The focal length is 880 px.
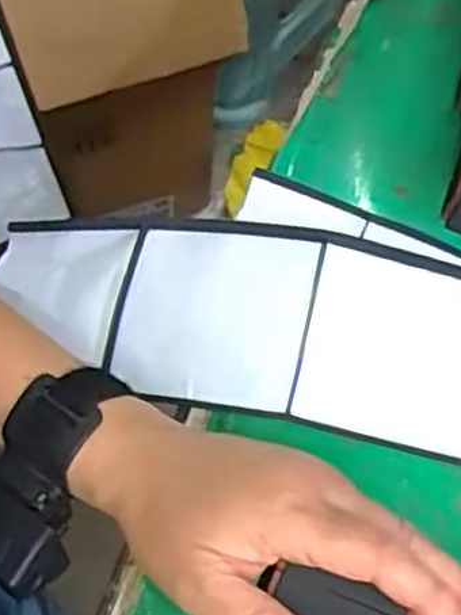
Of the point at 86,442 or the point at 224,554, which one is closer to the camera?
the point at 224,554

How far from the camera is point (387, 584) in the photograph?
31.6 cm

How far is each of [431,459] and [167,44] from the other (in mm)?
434

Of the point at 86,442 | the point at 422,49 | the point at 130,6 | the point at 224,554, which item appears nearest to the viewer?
the point at 224,554

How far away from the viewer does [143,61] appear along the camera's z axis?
2.325 feet

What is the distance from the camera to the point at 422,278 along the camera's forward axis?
0.433 meters

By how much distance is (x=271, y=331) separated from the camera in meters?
0.422

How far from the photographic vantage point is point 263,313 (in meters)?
0.428

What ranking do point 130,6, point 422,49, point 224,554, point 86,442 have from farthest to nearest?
point 130,6 → point 422,49 → point 86,442 → point 224,554

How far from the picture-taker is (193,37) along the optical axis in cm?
70.7

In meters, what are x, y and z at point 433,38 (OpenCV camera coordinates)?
(0.112, -0.149, 0.497)

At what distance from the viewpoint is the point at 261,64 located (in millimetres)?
1174

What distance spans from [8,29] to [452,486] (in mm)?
465

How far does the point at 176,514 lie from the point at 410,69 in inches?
11.82

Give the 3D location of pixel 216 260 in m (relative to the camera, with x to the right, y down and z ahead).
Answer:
(-0.007, -0.024, 0.447)

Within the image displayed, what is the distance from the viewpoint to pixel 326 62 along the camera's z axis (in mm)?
491

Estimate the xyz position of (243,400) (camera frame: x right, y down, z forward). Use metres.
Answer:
(0.006, 0.043, 0.407)

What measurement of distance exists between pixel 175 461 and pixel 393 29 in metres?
0.292

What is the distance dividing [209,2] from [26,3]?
0.464ft

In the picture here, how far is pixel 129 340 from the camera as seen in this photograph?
0.440 meters

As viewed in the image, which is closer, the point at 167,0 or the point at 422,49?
the point at 422,49

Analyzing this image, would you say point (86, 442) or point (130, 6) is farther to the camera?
point (130, 6)

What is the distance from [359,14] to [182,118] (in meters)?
0.425
